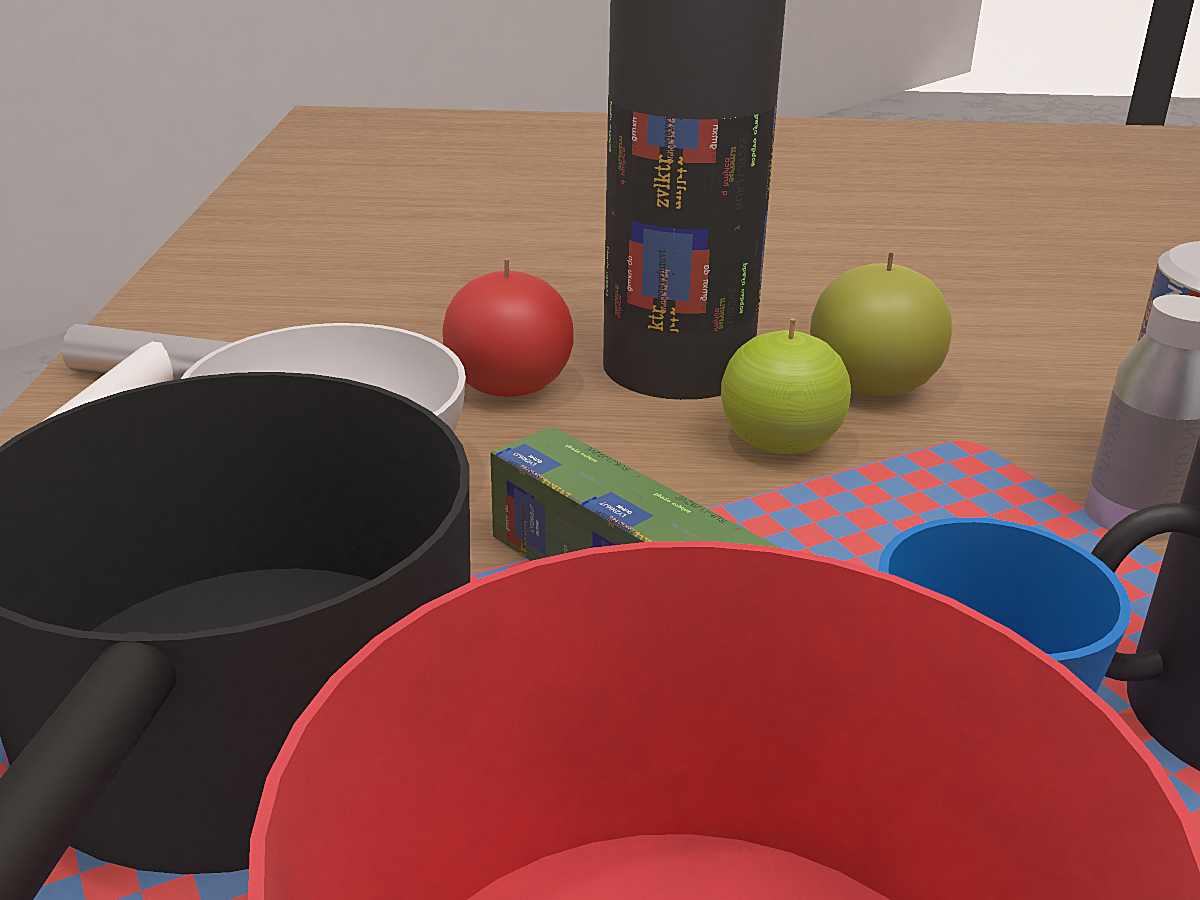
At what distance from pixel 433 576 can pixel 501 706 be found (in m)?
0.055

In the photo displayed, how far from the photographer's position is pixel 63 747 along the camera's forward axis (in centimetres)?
29.2

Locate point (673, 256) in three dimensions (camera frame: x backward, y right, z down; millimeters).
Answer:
(-642, 38, -101)

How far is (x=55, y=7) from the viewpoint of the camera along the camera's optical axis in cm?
241.6

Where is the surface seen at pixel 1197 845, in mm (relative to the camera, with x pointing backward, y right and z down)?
(-257, 125, 82)

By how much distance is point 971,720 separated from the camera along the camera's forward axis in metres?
0.335

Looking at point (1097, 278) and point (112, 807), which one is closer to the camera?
point (112, 807)

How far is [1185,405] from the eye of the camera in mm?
532

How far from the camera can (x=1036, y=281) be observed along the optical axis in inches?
33.30

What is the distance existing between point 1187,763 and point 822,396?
23.2 centimetres

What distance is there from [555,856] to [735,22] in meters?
0.393

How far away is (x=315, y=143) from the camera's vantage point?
1108mm

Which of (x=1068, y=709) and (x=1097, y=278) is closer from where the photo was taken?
(x=1068, y=709)

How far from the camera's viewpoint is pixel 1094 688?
0.366 meters

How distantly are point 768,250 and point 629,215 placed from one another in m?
0.268

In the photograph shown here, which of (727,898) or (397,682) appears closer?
(397,682)

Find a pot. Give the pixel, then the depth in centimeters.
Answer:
(194, 554), 51.3 centimeters

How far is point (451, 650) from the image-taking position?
0.333 meters
